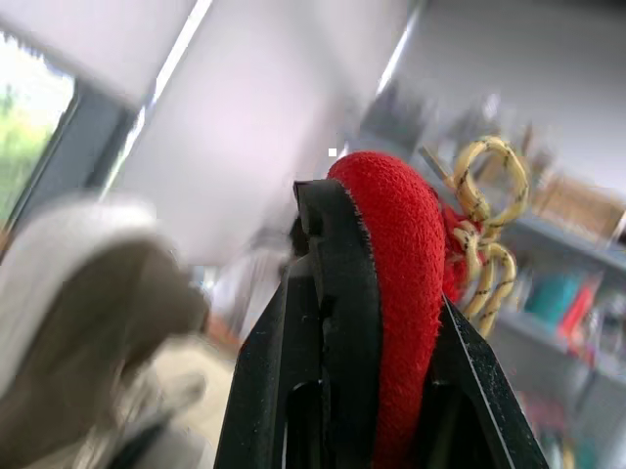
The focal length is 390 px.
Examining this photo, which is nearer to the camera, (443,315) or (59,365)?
(443,315)

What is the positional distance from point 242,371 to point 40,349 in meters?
0.217

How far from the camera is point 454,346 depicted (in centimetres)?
6.5

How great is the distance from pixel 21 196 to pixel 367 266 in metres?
1.278

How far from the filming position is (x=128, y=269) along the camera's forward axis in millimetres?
233

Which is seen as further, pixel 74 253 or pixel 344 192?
pixel 74 253

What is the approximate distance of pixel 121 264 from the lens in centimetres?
23.3

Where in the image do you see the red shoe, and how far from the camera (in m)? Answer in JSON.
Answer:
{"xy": [396, 294], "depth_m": 0.061}

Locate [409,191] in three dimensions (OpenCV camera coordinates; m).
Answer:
(0.017, -0.008, 0.069)

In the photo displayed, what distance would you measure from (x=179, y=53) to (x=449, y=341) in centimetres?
126.9

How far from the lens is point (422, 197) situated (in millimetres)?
70

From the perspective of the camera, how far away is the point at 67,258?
22.8cm

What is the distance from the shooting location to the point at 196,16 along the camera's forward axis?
111.9 centimetres

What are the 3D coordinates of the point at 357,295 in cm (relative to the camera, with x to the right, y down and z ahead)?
(0.7, 1.0, 6.2)

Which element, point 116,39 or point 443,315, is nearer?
point 443,315

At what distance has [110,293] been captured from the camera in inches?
8.95

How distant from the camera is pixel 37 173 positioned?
3.439 ft

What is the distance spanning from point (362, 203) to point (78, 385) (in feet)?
0.742
